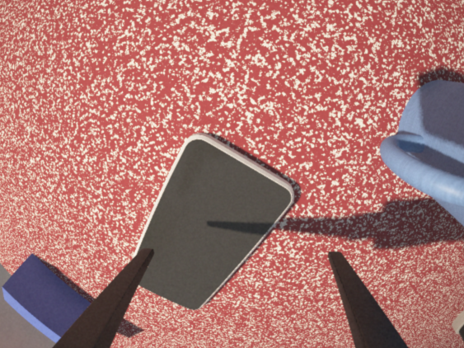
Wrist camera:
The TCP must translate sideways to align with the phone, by 0.022 m left.
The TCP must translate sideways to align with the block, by 0.230 m left.
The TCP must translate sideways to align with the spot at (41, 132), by 0.160 m left.
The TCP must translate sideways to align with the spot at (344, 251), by 0.077 m right.
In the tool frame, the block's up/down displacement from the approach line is 0.113 m down.
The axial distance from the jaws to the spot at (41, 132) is 0.039 m.
